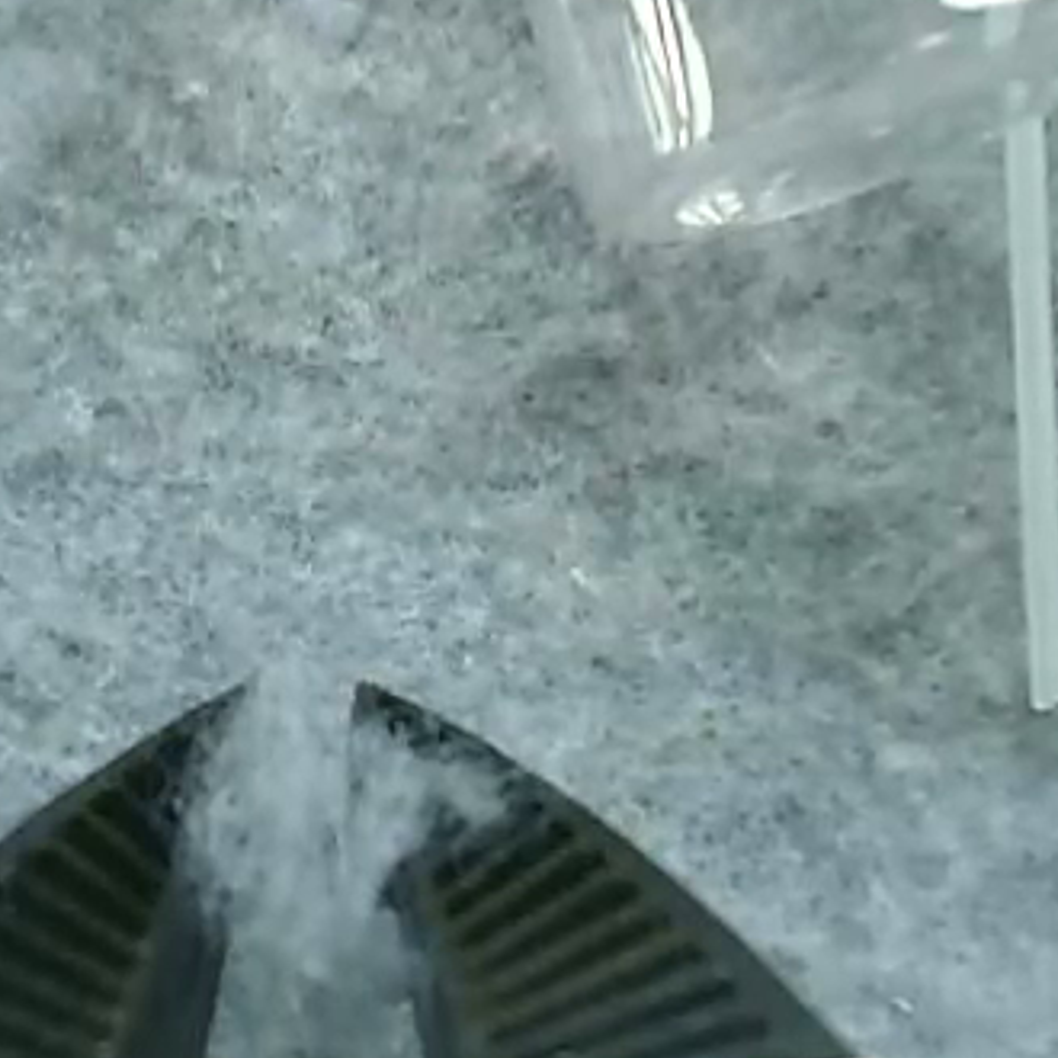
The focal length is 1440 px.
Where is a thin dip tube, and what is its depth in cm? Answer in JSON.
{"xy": [1037, 389], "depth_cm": 13.5}
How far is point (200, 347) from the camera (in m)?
0.139
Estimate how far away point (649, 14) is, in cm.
13.9
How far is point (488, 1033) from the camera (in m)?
0.093
